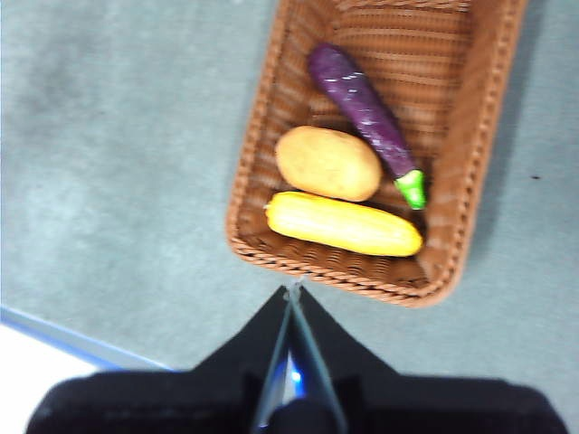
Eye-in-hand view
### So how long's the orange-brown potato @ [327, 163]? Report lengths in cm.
9.2 centimetres.

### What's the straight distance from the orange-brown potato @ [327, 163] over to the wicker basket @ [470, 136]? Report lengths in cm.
10.7 centimetres.

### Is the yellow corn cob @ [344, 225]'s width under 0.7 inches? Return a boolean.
False

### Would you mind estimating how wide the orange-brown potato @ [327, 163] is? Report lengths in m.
0.053 metres.

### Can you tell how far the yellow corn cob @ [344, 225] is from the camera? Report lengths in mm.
332 millimetres.

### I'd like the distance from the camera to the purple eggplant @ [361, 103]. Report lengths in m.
0.335 metres.

